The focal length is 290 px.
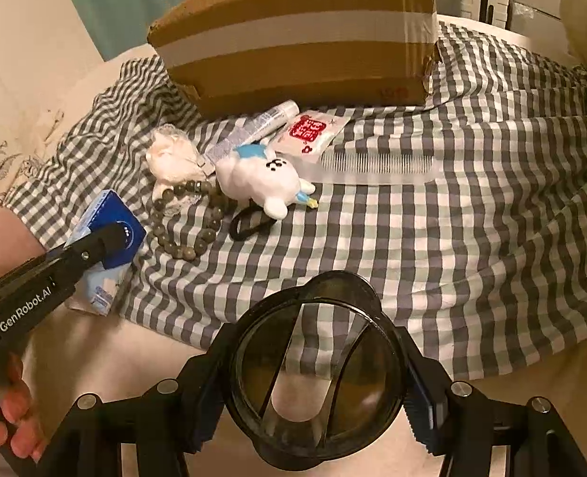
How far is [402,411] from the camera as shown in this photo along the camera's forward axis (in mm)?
142

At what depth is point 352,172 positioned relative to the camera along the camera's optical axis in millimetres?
232

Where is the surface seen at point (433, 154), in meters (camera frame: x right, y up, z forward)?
(0.112, 0.070, 0.213)

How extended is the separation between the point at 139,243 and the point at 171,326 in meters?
0.067

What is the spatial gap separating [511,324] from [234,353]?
16.1cm

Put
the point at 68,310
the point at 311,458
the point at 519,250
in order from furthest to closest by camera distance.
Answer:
the point at 68,310
the point at 519,250
the point at 311,458

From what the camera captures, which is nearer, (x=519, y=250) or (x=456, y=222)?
(x=519, y=250)

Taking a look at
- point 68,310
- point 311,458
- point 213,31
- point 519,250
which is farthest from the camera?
point 68,310

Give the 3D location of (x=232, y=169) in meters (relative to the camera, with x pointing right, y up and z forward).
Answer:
(-0.046, 0.051, 0.210)

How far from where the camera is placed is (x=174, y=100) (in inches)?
14.62

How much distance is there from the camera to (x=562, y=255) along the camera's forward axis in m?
0.139

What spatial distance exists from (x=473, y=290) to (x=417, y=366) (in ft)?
0.340

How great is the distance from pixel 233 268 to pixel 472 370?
0.180 metres

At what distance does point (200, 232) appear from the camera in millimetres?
245

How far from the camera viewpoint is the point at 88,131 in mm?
334

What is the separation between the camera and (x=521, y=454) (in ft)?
0.136

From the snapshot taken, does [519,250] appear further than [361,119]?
No

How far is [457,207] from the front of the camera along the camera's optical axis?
0.194 metres

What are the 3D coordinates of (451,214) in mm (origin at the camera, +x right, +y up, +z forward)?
(115, 19, 193)

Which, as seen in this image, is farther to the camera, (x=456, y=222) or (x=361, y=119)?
(x=361, y=119)

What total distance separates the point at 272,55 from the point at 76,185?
0.850 ft

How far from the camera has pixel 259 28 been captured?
20.5 centimetres

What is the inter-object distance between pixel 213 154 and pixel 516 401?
0.316 meters
